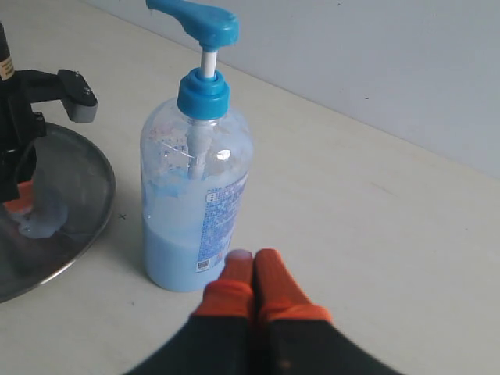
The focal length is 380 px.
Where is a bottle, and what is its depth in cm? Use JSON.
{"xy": [197, 148], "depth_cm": 26.5}
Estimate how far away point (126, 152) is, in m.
0.498
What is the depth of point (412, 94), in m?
0.574
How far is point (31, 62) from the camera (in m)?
0.603
